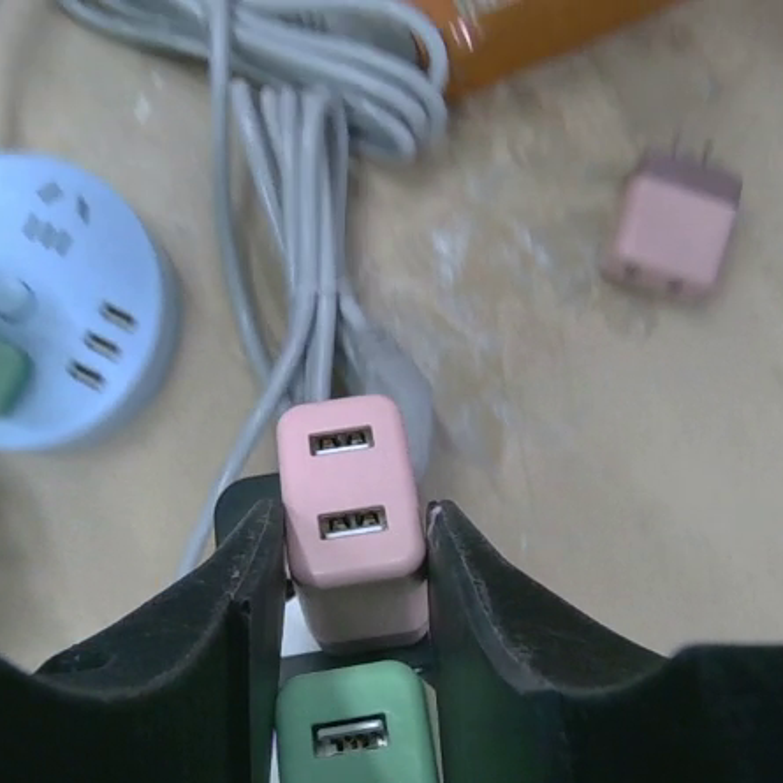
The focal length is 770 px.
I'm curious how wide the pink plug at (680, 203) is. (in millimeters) around 42 millimeters
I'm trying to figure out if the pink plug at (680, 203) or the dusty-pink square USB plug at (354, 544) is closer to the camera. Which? the dusty-pink square USB plug
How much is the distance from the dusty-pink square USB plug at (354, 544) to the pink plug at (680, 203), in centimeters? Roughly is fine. around 22 centimeters
